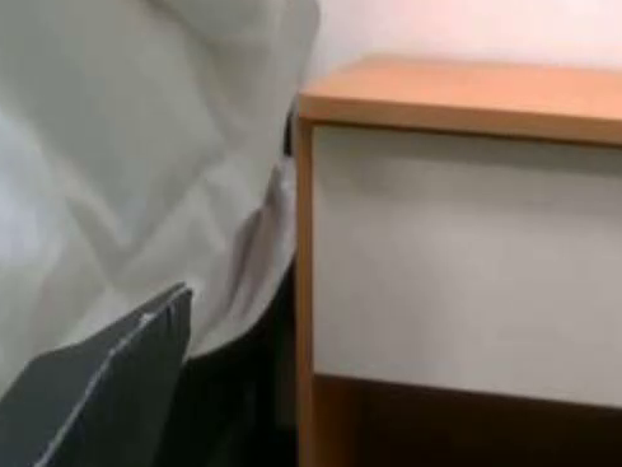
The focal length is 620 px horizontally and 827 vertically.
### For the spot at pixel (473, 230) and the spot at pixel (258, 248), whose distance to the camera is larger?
spot at pixel (258, 248)

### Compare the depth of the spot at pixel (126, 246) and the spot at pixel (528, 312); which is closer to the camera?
spot at pixel (126, 246)

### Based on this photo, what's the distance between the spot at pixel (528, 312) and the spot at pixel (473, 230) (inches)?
2.4

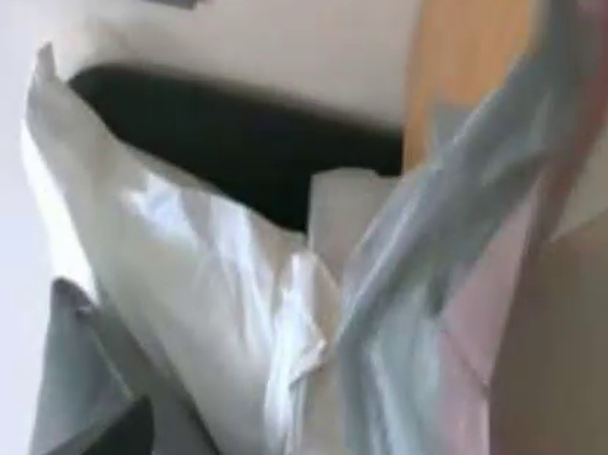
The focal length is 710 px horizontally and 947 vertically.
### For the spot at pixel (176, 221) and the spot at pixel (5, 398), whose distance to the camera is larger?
spot at pixel (5, 398)

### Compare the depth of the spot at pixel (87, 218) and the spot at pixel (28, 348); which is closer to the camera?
spot at pixel (87, 218)

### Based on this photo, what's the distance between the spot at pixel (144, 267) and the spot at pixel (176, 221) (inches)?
2.1

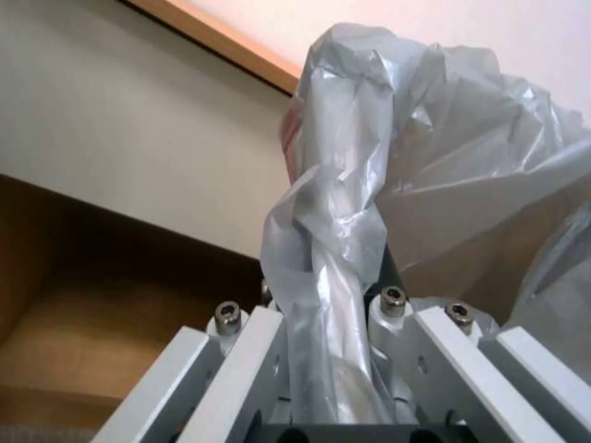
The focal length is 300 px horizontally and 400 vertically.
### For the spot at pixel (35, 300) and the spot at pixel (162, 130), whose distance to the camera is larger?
spot at pixel (35, 300)

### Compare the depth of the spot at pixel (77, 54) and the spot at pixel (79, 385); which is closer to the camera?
spot at pixel (77, 54)

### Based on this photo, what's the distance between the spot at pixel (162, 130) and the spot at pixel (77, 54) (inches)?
3.0

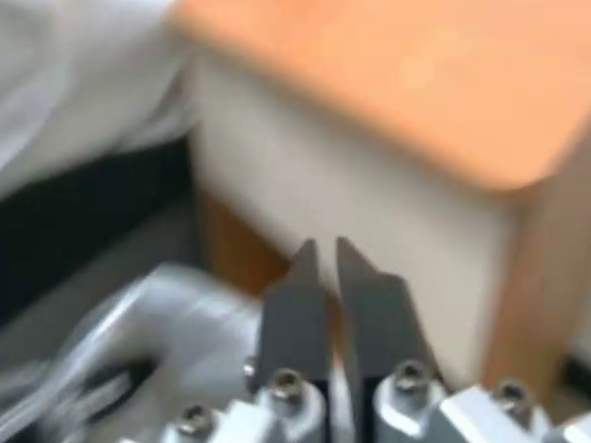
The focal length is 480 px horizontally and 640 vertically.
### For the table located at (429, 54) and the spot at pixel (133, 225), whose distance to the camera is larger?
spot at pixel (133, 225)

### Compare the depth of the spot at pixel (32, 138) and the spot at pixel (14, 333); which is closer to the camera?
spot at pixel (32, 138)

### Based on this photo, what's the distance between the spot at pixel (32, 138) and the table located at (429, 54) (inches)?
14.4

